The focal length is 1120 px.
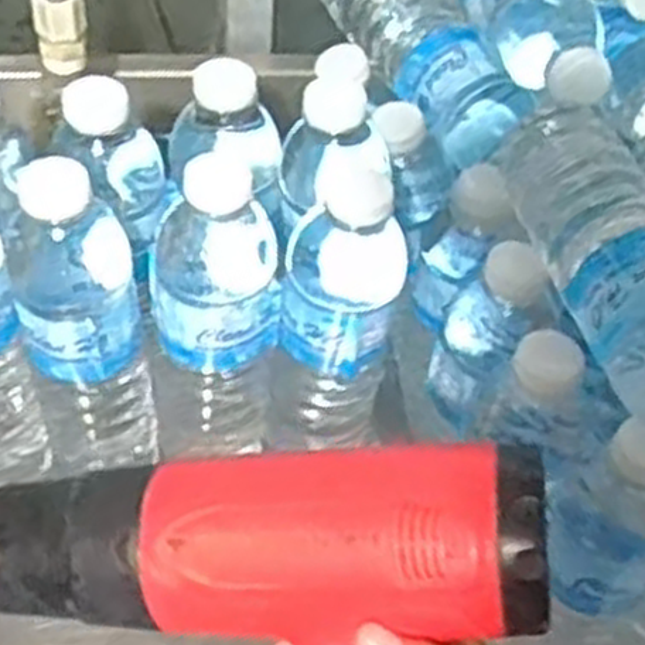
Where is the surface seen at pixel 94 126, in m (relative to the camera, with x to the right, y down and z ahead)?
(-0.111, -0.095, 0.552)

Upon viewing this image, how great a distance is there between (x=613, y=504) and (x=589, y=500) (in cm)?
1.1

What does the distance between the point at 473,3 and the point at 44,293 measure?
0.285 meters

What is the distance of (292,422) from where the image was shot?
63.6cm

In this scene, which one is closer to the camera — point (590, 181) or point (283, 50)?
point (590, 181)

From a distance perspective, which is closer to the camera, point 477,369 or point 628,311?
point 628,311

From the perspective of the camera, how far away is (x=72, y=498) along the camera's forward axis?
43.3cm

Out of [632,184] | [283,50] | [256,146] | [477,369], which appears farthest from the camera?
[283,50]

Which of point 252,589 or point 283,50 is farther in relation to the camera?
point 283,50

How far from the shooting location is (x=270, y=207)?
59.9 centimetres

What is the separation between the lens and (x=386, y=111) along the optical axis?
62.4 cm

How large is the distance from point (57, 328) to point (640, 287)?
27.7 cm

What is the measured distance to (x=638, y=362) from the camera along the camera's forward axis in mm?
467

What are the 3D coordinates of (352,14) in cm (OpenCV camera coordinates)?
(1.9, -19.2, 70.7)

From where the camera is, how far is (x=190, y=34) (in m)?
0.816

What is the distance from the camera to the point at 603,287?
1.581 feet

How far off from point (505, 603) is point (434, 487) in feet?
0.157

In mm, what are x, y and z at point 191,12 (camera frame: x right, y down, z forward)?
(-92, -220, 805)

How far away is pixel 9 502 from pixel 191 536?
7.4 cm

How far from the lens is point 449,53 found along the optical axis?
0.634m

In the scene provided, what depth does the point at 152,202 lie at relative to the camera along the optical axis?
0.584 m

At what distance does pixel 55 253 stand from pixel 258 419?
17.3 centimetres

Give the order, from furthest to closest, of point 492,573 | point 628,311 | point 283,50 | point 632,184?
point 283,50
point 632,184
point 628,311
point 492,573
